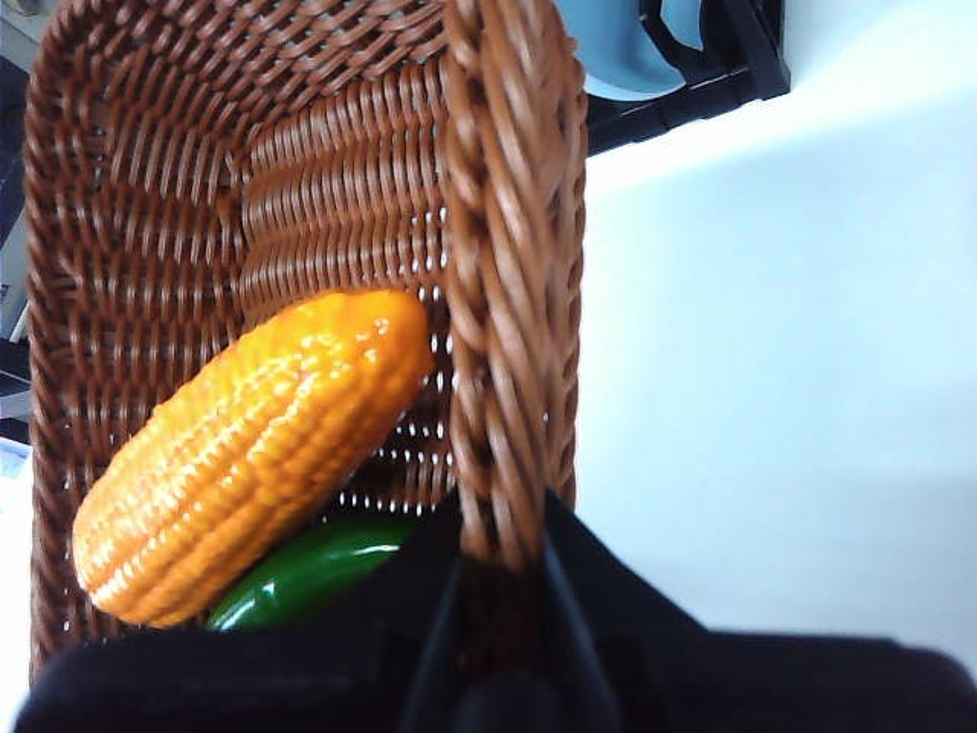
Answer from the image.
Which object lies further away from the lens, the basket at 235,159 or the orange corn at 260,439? The basket
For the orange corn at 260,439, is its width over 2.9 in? No
